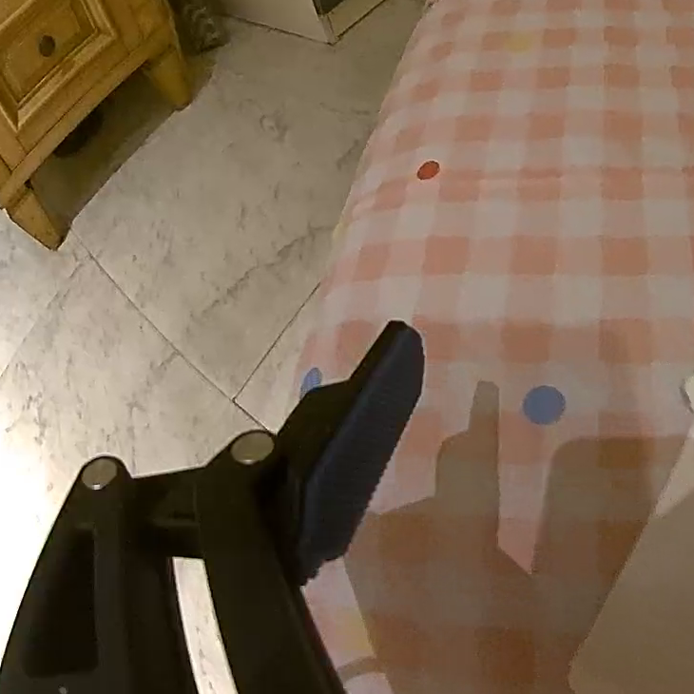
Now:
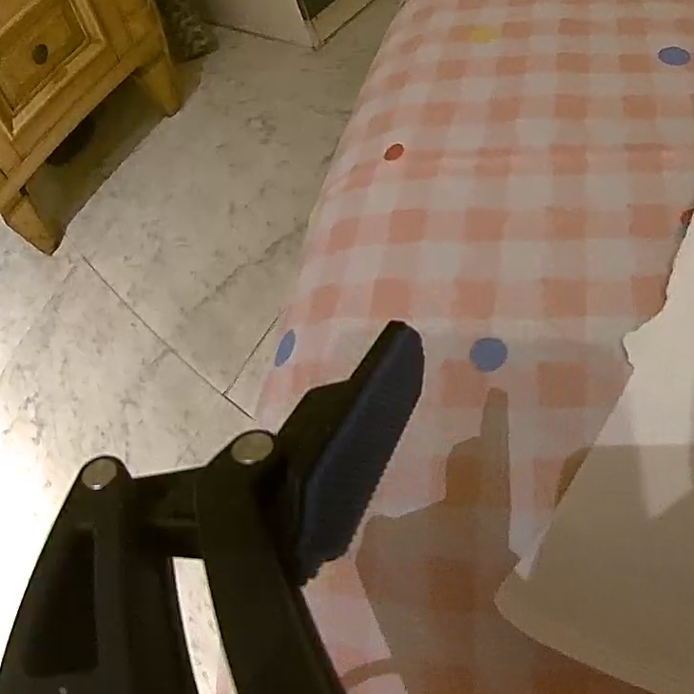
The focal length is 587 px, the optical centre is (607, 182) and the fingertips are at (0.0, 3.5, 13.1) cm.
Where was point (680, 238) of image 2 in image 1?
out of view
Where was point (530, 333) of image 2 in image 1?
[574, 355]
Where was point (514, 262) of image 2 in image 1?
[563, 292]
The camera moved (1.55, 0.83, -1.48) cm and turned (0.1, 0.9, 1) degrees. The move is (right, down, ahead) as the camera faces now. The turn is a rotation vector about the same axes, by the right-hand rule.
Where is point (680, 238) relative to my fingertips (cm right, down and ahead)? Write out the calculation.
Same point in image 1: out of view, so can't triangulate
Depth ≈ 20.0 cm
Right of the camera = (x - centre x) * depth / focal length = (680 - 607) * 20.0 / 587 = 2.5 cm
Down from the camera = (y - centre y) * depth / focal length = (238 - 182) * 20.0 / 587 = 1.9 cm
From the fingertips = (right, down, depth) - fingertips = (2.5, 1.9, 20.0) - (0.0, 3.5, 13.1) = (2.5, -1.6, 6.9) cm
Between the fingers? no
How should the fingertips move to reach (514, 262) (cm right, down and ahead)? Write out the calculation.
Same point in image 1: (563, 292)
Lens distortion: small
Corrected for the turn = (563, 292) rotated by (-0.1, -0.9, -1) degrees = (556, 294)
Disparity in x = 556 - 514 = 42 px
Pixels from centre = 556 - 607 = -51 px
Depth = (focal length * move right - pixels from centre * move ahead) / disparity = (587 * 1.55 - (-51) * (-1.48)) / 42 = (909.85 - 75.48) / 42 = 834.37 / 42 = 19.9 cm
Right of the camera = (x - centre x) * depth / focal length = (514 - 607) * 19.9 / 587 = -3.2 cm
Down from the camera = (y - centre y) * depth / focal length = (262 - 182) * 19.9 / 587 = 2.7 cm
From the fingertips = (right, down, depth) - fingertips = (-3.2, 2.7, 19.9) - (0.0, 3.5, 13.1) = (-3.2, -0.8, 6.8) cm
Between the fingers? no
